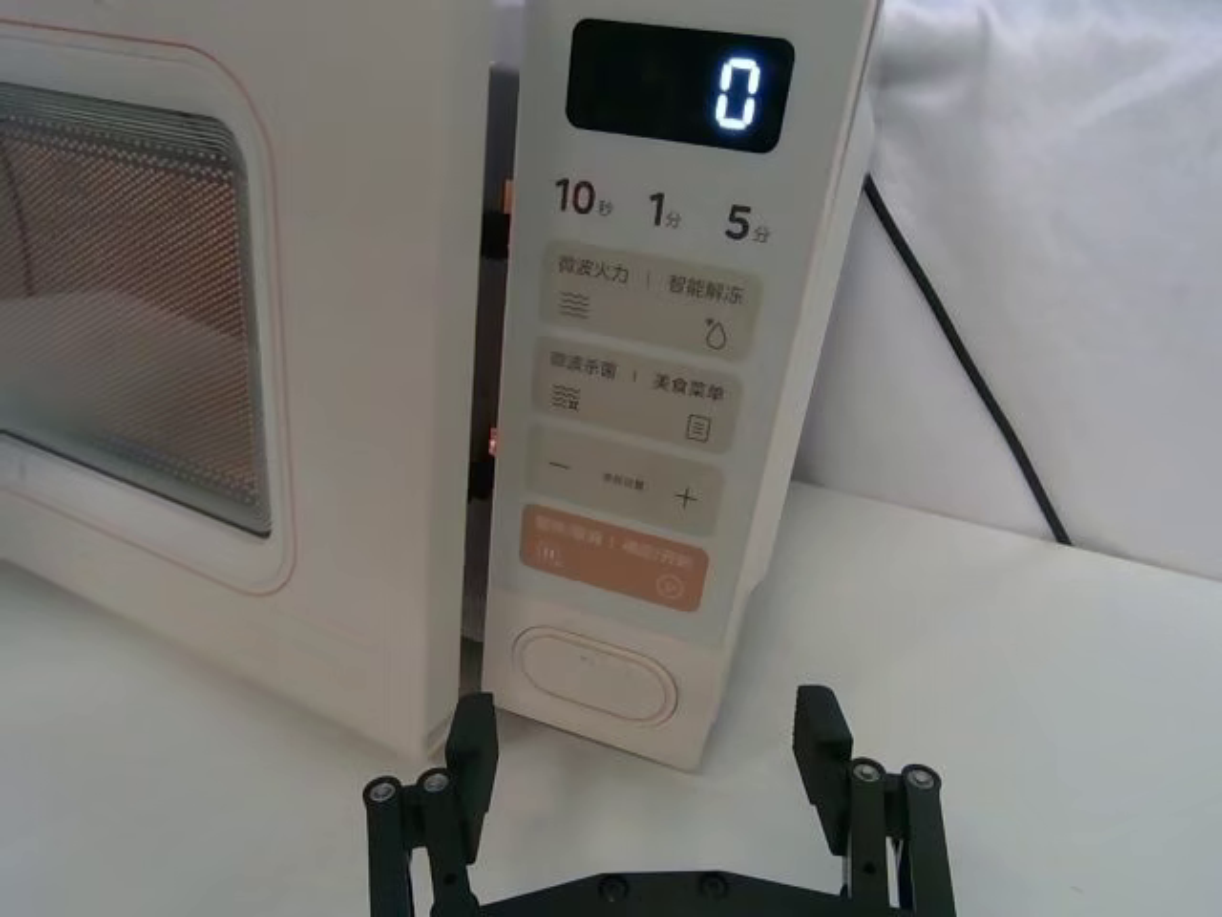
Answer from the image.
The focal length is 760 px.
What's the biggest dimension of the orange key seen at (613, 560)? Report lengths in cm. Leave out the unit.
5.8
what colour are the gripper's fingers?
the gripper's fingers are black.
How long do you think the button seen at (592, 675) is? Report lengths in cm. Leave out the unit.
5.7
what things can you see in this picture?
there's a microwave with its door ajar, a black cable, a white surface, some white fabric and a black gripper.
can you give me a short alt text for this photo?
a robot gripper in front of a kitchen appliance with a lit display and a slightly open door.
